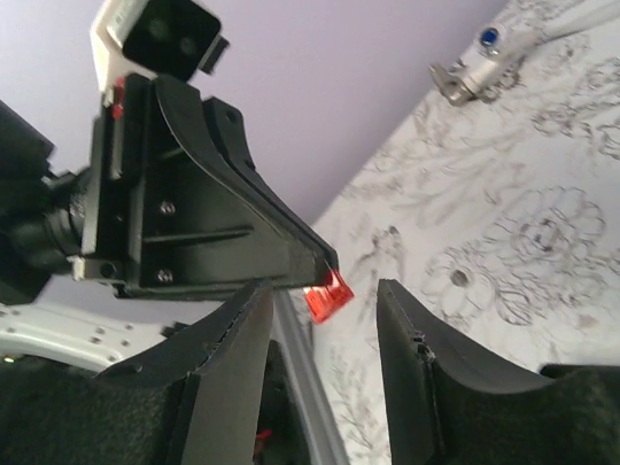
Seen from the camera, the red fuse located at (328,296) lies at a depth of 0.165 m.
Point (448,285) appears at a camera distance of 0.435 m.
The estimated distance from point (247,314) to the red fuse located at (328,296) is 0.062 m.
Measured point to point, point (261,113) and point (15,170) are 0.481 m apart.
In the comparison between point (261,113) and point (247,314), the closer to the camera is point (247,314).
The z-distance from the camera to point (15,170) is 0.233 m.
Seen from the camera, point (222,15) lies at a depth of 0.613 m.
